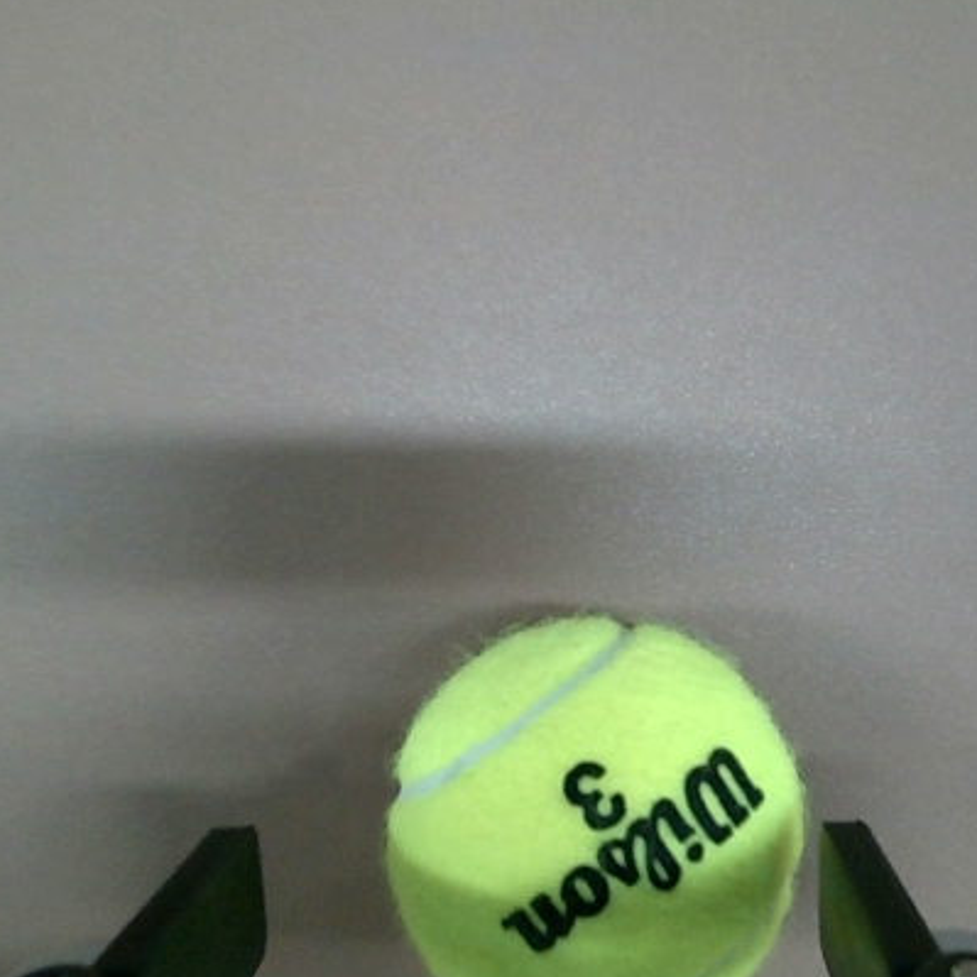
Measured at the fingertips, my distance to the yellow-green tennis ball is 1.0 inches.
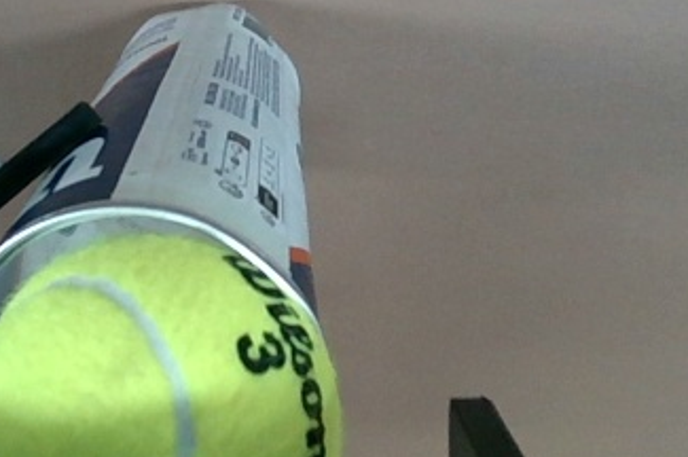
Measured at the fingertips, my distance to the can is 2.2 inches.
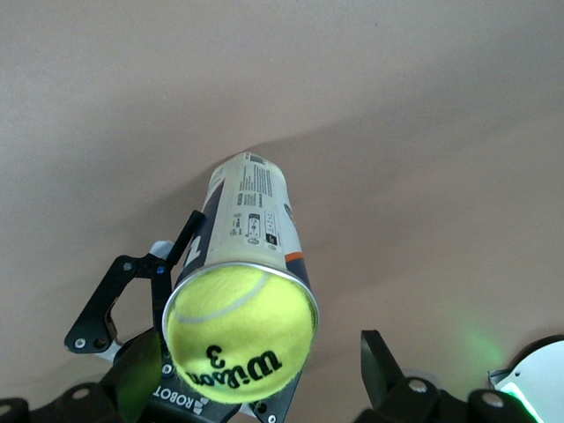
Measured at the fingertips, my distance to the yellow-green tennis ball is 0.8 inches.
